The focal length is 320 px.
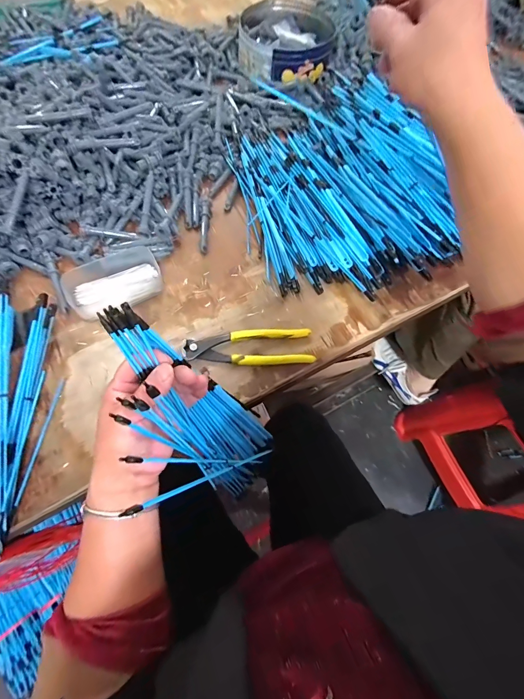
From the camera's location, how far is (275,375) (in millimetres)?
410

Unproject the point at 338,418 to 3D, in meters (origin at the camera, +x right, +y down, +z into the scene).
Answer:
(0.286, 0.256, 1.234)

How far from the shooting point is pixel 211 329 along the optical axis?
1.409 feet

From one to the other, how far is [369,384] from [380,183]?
0.911 metres

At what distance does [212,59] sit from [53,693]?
3.159 ft

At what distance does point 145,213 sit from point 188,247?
3.16 inches

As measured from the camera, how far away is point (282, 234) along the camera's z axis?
476 mm

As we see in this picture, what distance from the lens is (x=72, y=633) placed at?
0.240 metres

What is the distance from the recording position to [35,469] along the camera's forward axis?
344 mm

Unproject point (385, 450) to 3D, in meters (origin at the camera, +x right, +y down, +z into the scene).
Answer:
(0.446, 0.363, 1.195)

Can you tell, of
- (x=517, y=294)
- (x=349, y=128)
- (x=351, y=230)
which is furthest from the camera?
(x=349, y=128)

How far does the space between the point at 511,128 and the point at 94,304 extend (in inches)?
17.69

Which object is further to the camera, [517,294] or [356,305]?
[356,305]

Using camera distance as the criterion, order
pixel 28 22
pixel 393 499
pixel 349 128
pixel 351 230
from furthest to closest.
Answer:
pixel 393 499 > pixel 28 22 > pixel 349 128 > pixel 351 230

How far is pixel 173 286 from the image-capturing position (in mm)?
449

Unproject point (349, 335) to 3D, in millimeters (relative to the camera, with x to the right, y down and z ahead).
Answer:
(117, -19, 442)

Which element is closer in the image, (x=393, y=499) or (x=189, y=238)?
(x=189, y=238)

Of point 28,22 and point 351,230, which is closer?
point 351,230

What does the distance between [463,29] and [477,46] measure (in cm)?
1.4

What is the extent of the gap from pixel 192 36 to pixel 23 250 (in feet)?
2.006

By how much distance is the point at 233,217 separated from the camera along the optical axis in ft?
1.691

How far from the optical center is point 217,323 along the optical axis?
435 mm

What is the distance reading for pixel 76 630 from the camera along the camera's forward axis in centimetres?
24.0
